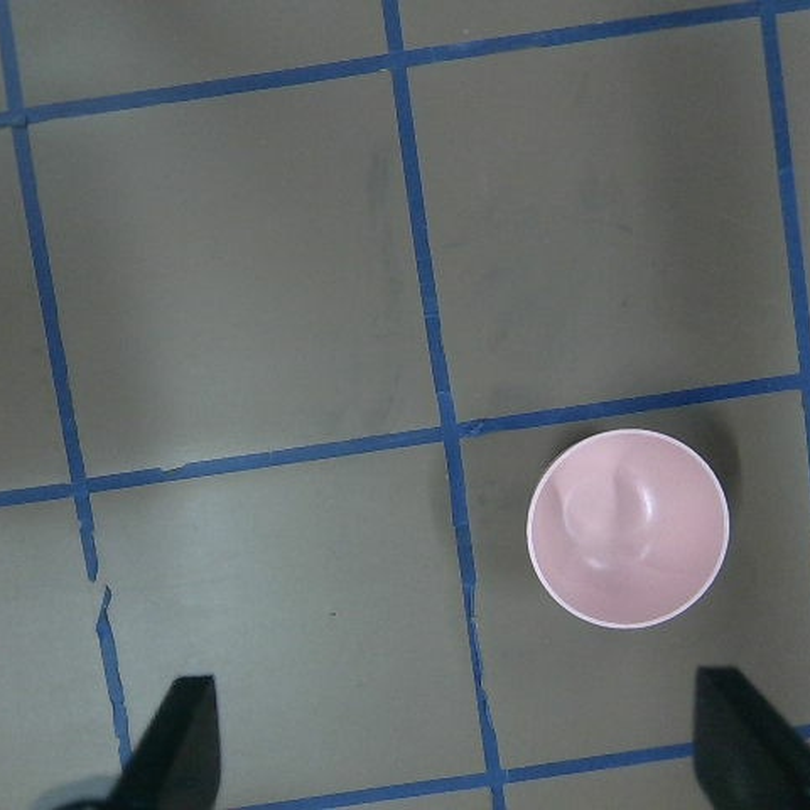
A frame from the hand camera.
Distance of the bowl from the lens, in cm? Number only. 51.3
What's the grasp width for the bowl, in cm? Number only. 11.8
